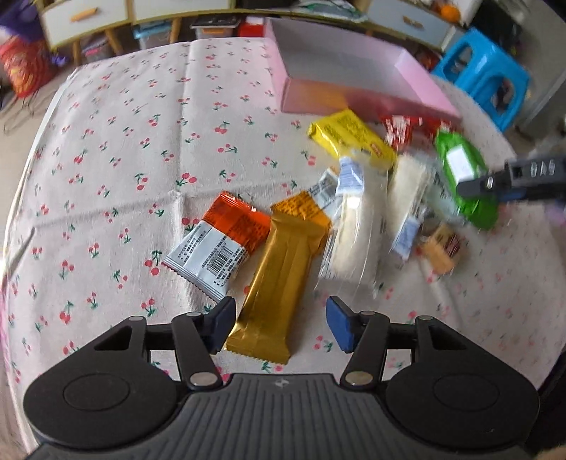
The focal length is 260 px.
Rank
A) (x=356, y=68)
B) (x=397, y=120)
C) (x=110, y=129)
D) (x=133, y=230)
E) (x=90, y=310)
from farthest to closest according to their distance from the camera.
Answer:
(x=356, y=68) → (x=397, y=120) → (x=110, y=129) → (x=133, y=230) → (x=90, y=310)

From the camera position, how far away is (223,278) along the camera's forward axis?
17.0 centimetres

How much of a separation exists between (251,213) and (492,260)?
0.272m

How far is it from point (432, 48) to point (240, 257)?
61.89 inches

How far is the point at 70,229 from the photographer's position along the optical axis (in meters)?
0.170

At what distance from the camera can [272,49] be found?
0.261 metres

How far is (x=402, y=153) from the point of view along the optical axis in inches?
8.97

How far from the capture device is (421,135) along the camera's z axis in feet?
0.960

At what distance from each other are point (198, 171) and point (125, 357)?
177 mm

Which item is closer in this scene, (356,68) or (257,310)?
(257,310)

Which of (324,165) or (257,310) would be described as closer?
(257,310)

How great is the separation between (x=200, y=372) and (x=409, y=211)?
19.7 cm

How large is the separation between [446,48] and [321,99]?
1.307 metres

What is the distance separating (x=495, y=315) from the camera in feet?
0.665

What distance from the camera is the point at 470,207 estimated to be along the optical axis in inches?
7.53

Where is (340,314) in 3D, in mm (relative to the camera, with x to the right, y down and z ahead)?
(26, 33, 111)

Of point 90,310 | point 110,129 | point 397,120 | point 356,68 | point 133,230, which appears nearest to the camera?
point 90,310

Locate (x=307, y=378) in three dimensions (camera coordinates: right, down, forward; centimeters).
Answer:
(0.7, 3.5, 6.1)

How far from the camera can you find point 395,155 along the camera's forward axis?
22.9 centimetres

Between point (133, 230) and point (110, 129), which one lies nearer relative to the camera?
point (133, 230)

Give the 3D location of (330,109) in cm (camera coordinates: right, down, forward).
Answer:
(5.4, -14.0, 25.5)

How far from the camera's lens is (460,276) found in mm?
213

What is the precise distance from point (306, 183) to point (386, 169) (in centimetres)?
7.5
